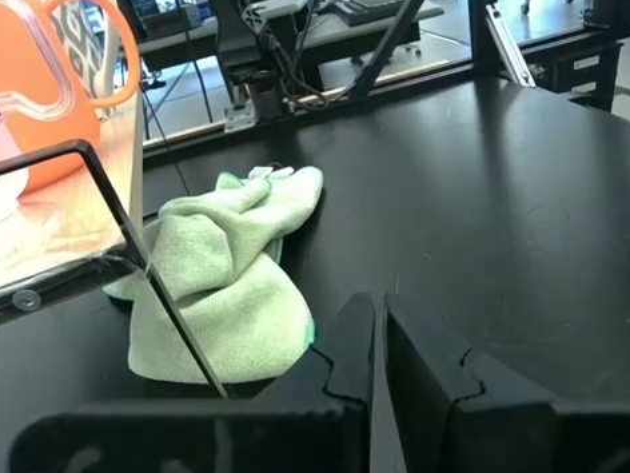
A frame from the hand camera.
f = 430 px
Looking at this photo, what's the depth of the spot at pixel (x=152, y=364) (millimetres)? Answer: about 283 mm
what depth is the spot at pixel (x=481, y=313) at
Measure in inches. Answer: about 10.7 in
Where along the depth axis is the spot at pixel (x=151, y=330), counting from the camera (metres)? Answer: about 0.274 m
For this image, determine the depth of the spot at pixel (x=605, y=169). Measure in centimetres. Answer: about 37.5 cm
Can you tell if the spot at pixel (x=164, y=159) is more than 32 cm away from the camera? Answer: yes
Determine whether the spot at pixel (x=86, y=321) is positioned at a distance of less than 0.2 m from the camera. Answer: no
